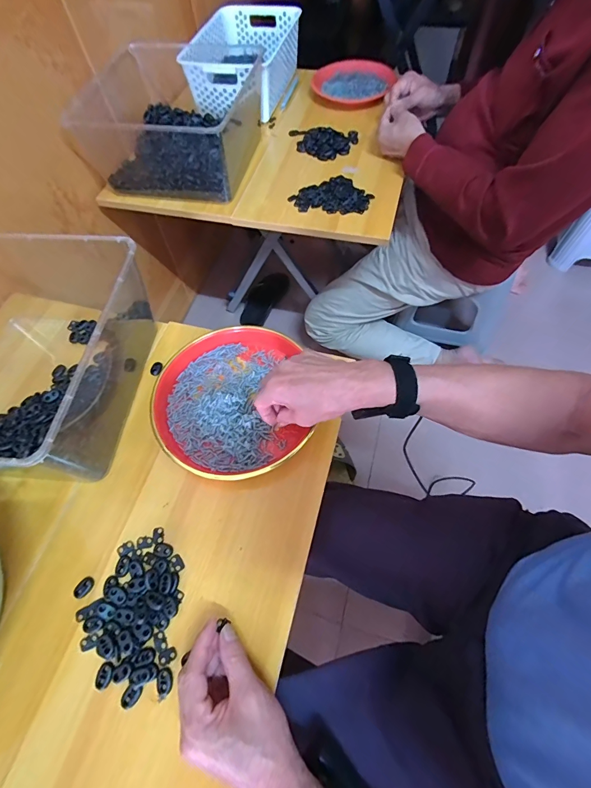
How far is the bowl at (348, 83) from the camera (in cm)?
87.0
